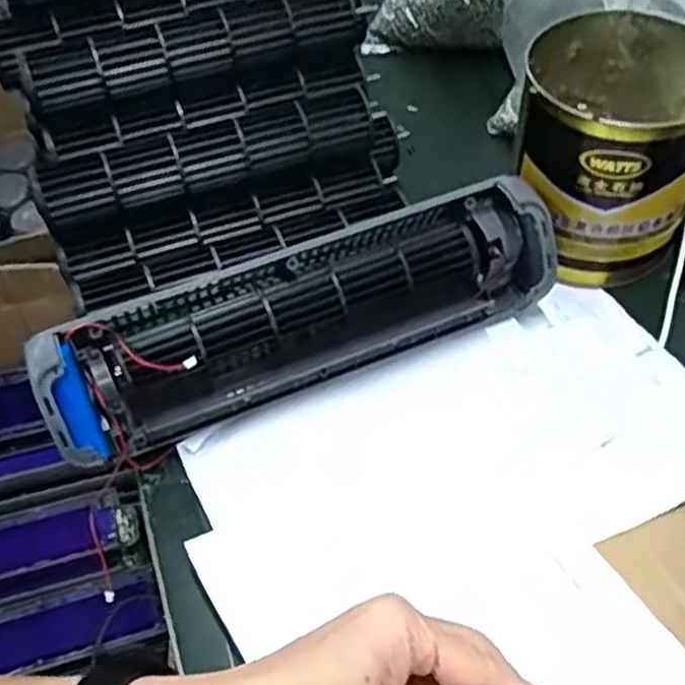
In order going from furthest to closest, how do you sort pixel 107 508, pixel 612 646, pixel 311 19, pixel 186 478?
pixel 107 508 > pixel 311 19 > pixel 186 478 > pixel 612 646

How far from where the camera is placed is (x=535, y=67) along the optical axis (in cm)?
49.4

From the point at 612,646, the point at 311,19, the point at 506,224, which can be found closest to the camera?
the point at 612,646

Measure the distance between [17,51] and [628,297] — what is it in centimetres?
42.3

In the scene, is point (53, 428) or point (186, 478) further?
point (186, 478)

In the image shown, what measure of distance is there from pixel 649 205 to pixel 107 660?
15.39 inches

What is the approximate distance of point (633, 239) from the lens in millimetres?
491

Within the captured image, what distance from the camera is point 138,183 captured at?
49.4 centimetres

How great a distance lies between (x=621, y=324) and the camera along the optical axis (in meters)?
0.492

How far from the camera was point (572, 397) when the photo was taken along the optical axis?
0.458 meters

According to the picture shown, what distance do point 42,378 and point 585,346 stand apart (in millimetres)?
322

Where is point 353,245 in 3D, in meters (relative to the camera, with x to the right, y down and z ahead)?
(0.006, -0.056, 0.452)

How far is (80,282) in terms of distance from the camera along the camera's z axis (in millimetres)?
497

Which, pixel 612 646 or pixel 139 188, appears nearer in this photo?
pixel 612 646

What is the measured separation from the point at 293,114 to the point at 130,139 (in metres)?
0.106

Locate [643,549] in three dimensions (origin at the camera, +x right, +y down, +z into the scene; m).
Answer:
(0.157, 0.108, 0.392)

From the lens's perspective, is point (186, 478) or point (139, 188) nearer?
point (186, 478)

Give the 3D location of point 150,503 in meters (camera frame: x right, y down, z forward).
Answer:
(-0.109, 0.091, 0.421)

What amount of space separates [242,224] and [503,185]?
0.172m

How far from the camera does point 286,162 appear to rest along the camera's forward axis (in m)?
0.513

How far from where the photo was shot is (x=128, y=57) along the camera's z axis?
1.679 ft

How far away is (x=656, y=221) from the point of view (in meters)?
0.482

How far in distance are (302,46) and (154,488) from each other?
30.7cm
